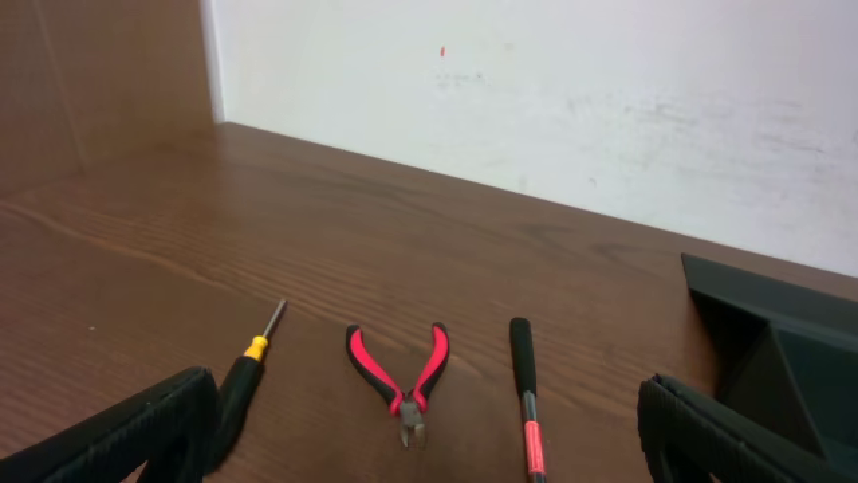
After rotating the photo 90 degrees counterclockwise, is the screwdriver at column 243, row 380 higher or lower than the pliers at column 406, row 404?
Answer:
Lower
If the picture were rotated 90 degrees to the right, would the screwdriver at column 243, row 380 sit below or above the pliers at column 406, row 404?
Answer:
Above
